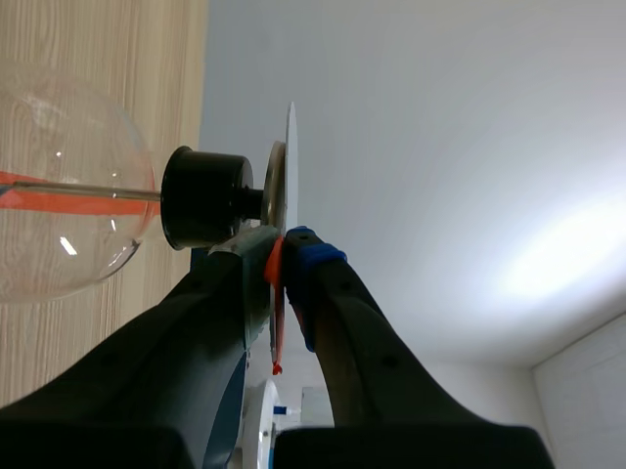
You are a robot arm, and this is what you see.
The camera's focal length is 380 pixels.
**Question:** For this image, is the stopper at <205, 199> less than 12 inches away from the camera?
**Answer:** Yes.

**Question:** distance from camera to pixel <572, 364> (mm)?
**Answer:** 2220 millimetres or so.

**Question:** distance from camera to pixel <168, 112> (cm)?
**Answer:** Maybe 40.8 centimetres.

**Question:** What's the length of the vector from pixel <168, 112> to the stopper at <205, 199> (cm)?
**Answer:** Somewhere around 32.8 centimetres.

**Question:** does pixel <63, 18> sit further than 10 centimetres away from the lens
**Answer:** Yes.

